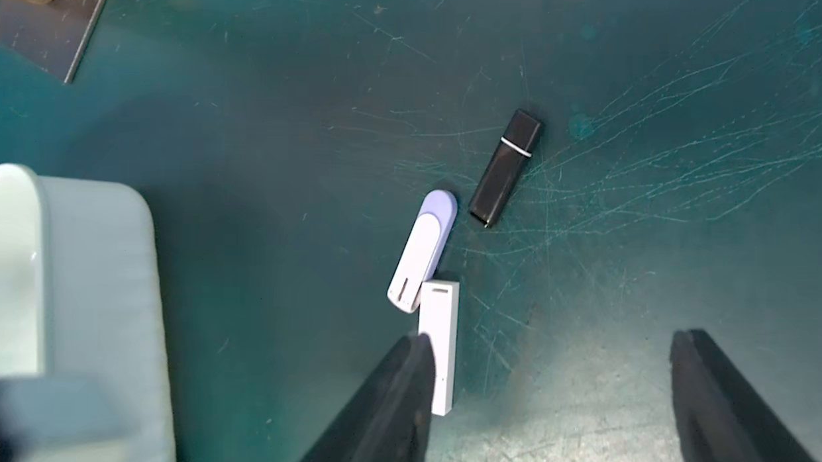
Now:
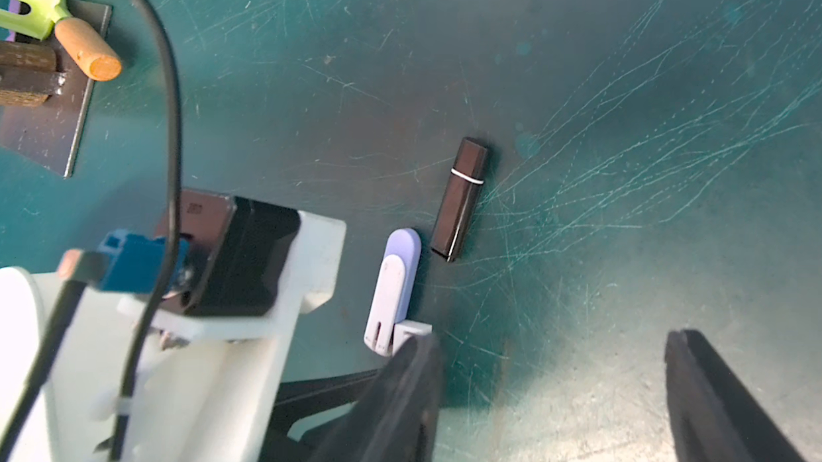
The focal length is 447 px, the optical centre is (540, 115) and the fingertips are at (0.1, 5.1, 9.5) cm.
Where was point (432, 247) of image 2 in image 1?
[472, 211]
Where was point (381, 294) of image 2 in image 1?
[411, 251]
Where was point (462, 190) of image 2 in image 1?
[510, 160]
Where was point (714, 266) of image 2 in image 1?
[753, 268]
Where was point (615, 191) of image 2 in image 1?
[664, 184]
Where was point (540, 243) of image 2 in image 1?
[582, 223]
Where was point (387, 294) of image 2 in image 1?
[417, 252]
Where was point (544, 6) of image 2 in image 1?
out of view
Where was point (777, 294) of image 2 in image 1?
[810, 303]
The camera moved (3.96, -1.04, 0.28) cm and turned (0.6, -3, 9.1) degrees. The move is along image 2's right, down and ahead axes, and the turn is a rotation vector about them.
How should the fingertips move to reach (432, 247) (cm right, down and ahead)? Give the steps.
Match in image 1: (472, 211)
Lens distortion: small
Without the rotation = (472, 211) rotated by (-0.6, 3, -9.1) degrees = (512, 223)
Disparity in x = 512 − 432 = 80 px
Pixels from centre = 512 − 540 = -28 px
Depth = (focal length × move right − pixels from centre × move ahead) / disparity = (447 × 3.96 − (-28) × 0.28) / 80 = (1770.12 − (-7.84)) / 80 = 1777.96 / 80 = 22.2 cm
Right of the camera ≈ -5.4 cm
Down from the camera ≈ 6.1 cm
Offset = (right, down, depth) − fingertips = (-5.4, 6.1, 22.2) − (0.1, 5.1, 9.5) = (-5.5, 1.0, 12.7) cm
Between the fingers? no
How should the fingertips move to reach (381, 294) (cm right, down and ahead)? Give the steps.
Match in image 1: (411, 251)
Lens distortion: small
Without the rotation = (411, 251) rotated by (-0.6, 3, -9.1) degrees = (459, 271)
Disparity in x = 459 − 381 = 78 px
Pixels from centre = 459 − 540 = -81 px
Depth = (focal length × move right − pixels from centre × move ahead) / disparity = (447 × 3.96 − (-81) × 0.28) / 78 = (1770.12 − (-22.68)) / 78 = 1792.8 / 78 = 23.0 cm
Right of the camera ≈ -8.2 cm
Down from the camera ≈ 8.6 cm
Offset = (right, down, depth) − fingertips = (-8.2, 8.6, 23.0) − (0.1, 5.1, 9.5) = (-8.3, 3.5, 13.5) cm
Between the fingers? no
